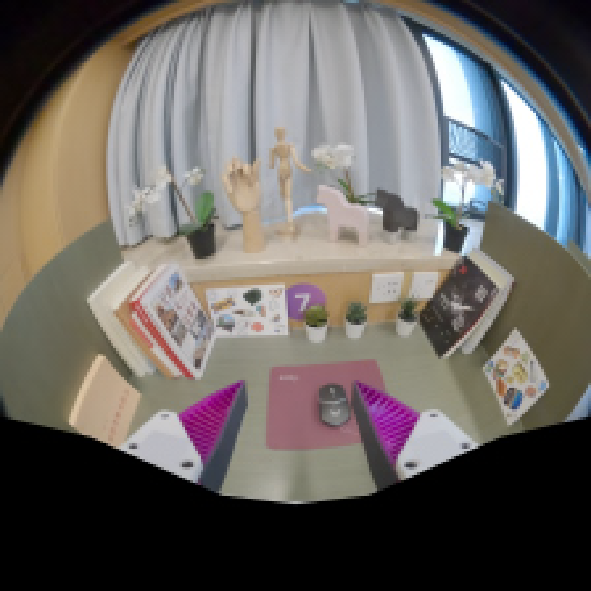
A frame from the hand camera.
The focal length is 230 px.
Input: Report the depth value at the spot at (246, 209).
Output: 53.1 centimeters
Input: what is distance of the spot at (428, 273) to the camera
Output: 56.5 centimeters
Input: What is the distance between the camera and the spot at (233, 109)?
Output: 56.4 centimeters
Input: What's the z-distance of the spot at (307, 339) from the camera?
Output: 62.4 centimeters
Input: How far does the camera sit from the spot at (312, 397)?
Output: 47.0 centimeters
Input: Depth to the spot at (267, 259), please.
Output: 55.1 centimeters
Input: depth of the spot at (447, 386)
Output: 43.9 centimeters
